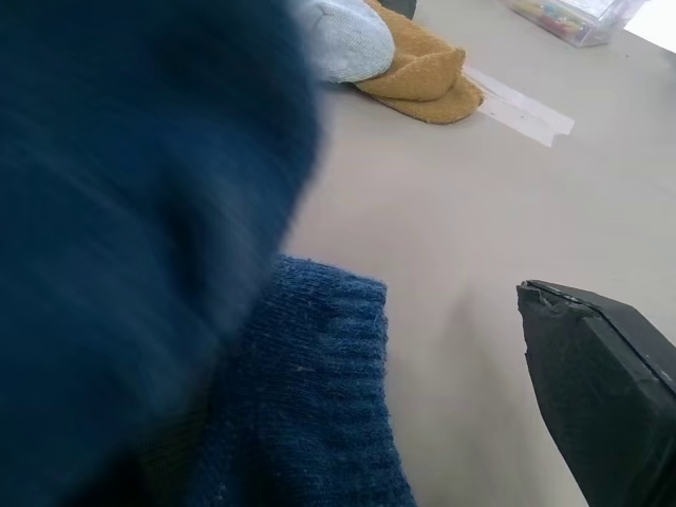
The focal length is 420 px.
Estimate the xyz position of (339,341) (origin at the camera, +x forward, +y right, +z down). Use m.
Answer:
(0.088, 0.002, 0.019)

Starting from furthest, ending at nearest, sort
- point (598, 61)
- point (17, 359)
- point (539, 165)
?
1. point (598, 61)
2. point (539, 165)
3. point (17, 359)

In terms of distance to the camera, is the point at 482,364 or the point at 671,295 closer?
the point at 482,364

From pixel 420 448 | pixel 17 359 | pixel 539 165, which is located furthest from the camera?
pixel 539 165

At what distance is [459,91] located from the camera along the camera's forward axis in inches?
8.58

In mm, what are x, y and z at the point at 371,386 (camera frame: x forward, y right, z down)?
(85, 8, 27)

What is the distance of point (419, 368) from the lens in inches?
4.48

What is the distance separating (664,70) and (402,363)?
0.473m

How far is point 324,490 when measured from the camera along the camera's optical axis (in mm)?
71

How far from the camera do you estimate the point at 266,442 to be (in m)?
0.075

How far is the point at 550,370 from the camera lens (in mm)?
81

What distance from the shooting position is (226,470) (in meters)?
0.073

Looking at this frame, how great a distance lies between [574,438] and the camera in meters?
0.072

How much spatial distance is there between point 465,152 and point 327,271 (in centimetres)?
12.9

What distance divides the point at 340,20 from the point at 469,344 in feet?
0.522

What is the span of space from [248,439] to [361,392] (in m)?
0.023

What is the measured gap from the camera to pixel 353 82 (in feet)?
0.652

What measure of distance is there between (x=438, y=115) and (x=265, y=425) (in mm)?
176

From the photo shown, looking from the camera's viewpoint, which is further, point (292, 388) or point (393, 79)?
point (393, 79)

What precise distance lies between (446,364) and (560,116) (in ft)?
0.709

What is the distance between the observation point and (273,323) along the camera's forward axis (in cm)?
8.9

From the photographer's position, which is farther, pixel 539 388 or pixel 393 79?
pixel 393 79

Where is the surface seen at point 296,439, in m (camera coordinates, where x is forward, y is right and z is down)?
(0.076, -0.007, 0.034)
